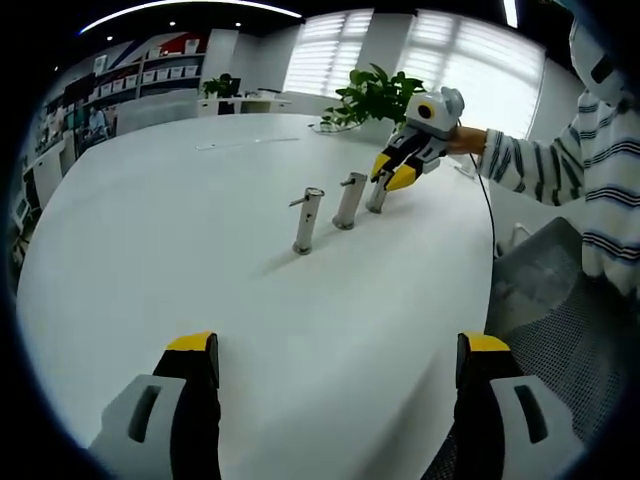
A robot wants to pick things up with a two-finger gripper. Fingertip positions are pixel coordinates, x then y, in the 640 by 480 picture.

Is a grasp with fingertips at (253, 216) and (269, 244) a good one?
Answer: No

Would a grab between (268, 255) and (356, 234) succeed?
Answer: No

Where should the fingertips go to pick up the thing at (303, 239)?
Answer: [[296, 210], [318, 233]]

